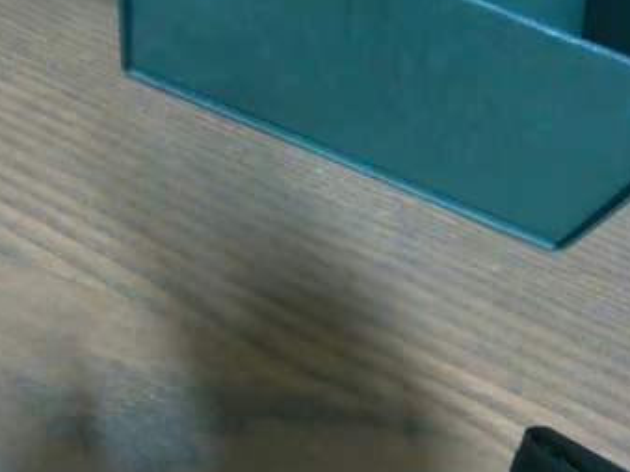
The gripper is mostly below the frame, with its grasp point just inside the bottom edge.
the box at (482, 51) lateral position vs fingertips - 7.2 centimeters to the right
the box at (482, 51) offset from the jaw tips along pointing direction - 10.6 centimeters
